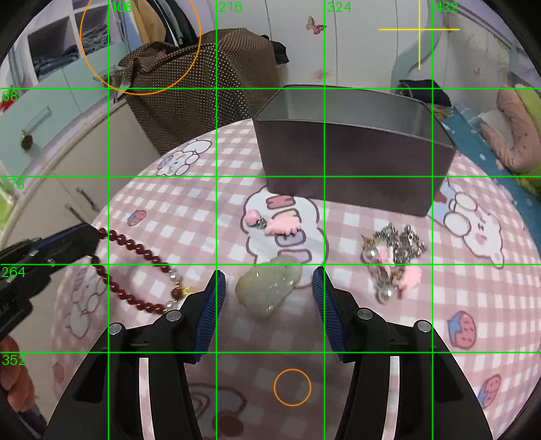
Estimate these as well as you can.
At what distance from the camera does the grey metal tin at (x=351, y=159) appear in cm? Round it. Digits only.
13
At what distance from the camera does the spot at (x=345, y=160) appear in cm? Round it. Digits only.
13
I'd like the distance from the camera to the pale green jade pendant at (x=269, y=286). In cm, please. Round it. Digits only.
12
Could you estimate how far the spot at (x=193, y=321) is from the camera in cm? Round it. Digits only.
8
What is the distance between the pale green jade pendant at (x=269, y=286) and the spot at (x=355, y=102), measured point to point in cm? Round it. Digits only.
19
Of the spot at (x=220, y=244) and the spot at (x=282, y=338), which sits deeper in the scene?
spot at (x=220, y=244)
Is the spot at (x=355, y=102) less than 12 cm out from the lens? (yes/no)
no
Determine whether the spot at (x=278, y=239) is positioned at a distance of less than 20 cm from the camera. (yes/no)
yes
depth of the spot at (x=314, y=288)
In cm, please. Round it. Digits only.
12
